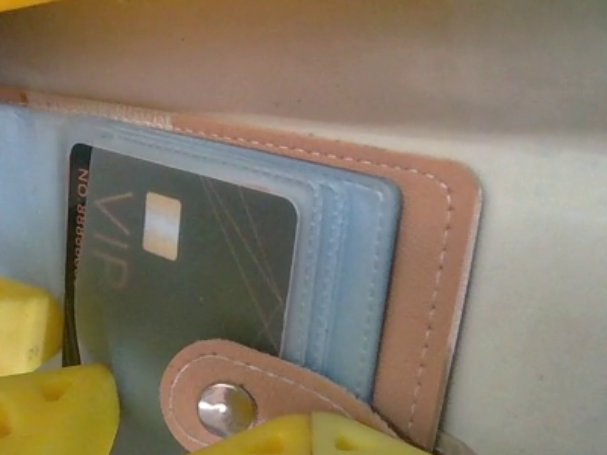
The image puts the spot at (x=483, y=392) at a depth of 8.5 centimetres.
The range from the camera to the spot at (x=218, y=410) is 9.9 centimetres.
As the crow flies, the card holder at pixel (x=436, y=280) to the spot at (x=218, y=410) is 4.2 centimetres.
The camera is separated from the card holder at pixel (x=436, y=280) by 8.6 centimetres.
The distance from the spot at (x=423, y=129) to the spot at (x=477, y=425) is 4.4 centimetres.
The distance between the lens and the spot at (x=477, y=425) is 8.6 centimetres.
